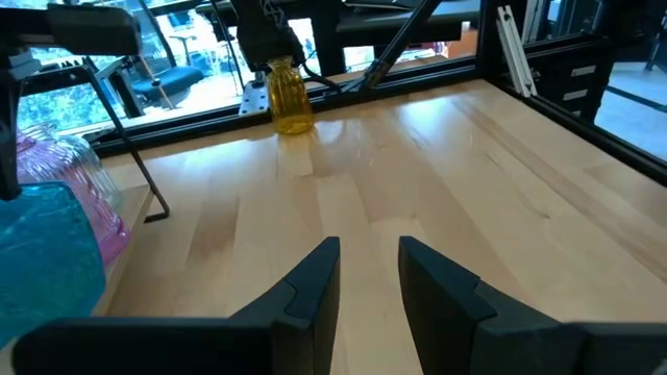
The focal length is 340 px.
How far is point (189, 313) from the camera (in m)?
0.284
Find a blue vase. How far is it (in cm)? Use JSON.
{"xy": [52, 267], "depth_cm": 22.2}
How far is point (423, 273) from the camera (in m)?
0.081
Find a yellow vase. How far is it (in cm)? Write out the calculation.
Position in the image: (286, 88)
Edges: (278, 59), (296, 132)
Span in the image = √((296 − 278)² + (132 − 59)²) = 75 px
Real span ≈ 10.9 cm
Depth = focal length × real span / span in the image = 340 × 10.9 / 75 = 49.4 cm
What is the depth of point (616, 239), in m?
0.279
